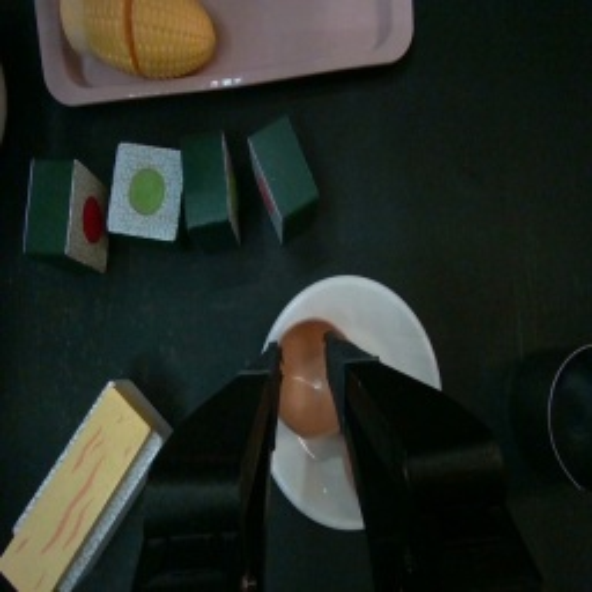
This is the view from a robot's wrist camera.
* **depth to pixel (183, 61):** 0.198 m
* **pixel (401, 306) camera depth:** 0.202 m
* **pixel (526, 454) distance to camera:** 0.204 m
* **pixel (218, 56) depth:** 0.220 m
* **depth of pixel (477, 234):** 0.217 m
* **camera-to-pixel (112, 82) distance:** 0.214 m
